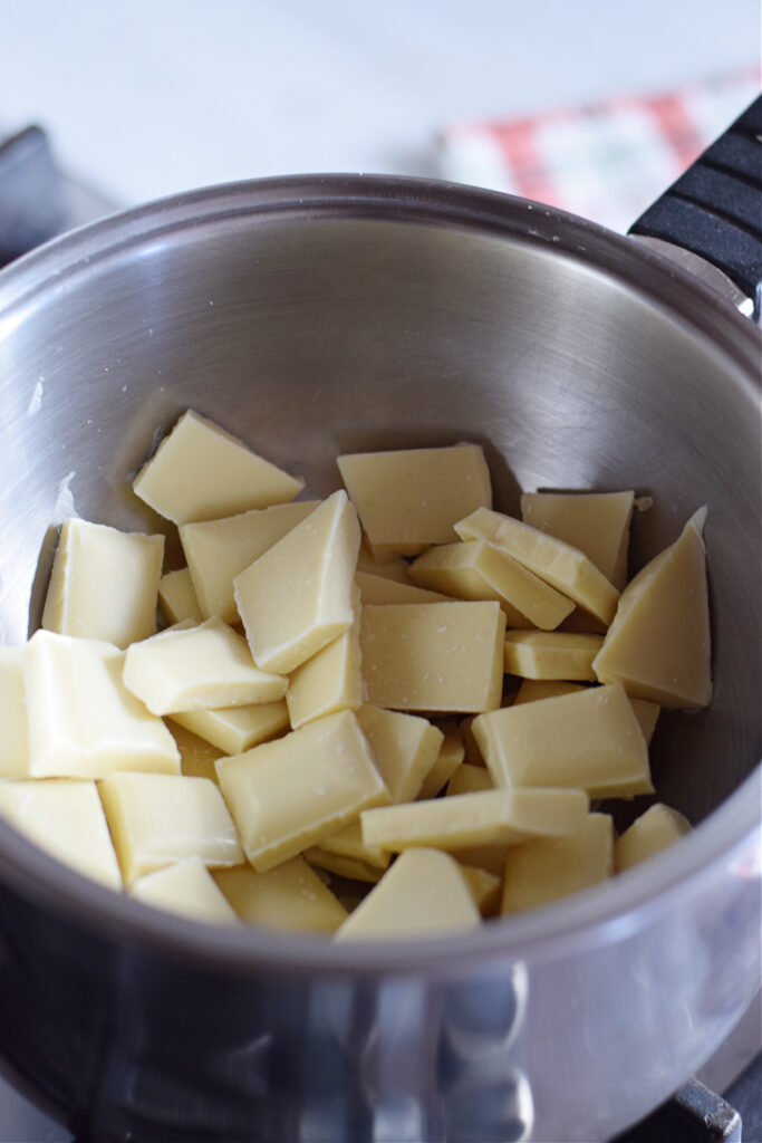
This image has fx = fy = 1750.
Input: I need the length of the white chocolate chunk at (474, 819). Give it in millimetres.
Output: Around 34 millimetres.
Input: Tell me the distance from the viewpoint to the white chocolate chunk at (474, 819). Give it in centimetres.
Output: Around 26.2 centimetres.
